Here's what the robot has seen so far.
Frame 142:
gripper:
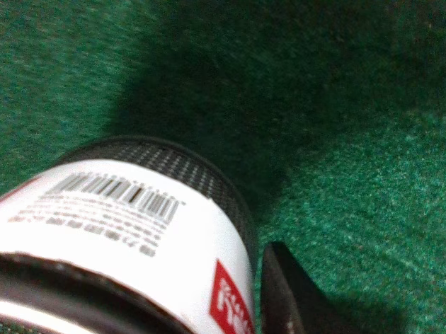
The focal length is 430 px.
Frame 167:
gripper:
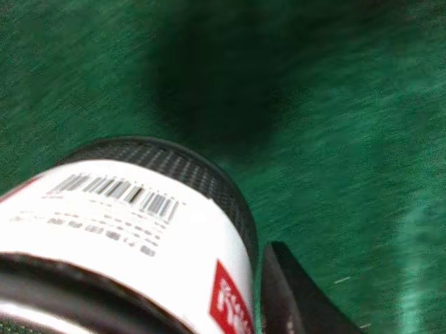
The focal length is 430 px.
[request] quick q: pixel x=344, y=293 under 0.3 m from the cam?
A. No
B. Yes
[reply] B
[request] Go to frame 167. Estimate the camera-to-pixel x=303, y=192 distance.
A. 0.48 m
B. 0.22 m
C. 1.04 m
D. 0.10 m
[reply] B
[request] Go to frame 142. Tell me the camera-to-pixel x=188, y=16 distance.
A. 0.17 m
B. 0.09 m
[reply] A
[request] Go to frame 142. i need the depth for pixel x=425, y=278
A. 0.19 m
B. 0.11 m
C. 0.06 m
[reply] A
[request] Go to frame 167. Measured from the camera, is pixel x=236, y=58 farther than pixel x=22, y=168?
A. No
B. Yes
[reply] A
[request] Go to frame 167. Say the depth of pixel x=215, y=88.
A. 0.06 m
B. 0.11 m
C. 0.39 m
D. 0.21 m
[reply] D
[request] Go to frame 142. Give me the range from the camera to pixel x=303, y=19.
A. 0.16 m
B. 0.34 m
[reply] A
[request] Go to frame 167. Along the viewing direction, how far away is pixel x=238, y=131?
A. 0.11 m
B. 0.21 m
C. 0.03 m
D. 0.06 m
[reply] B
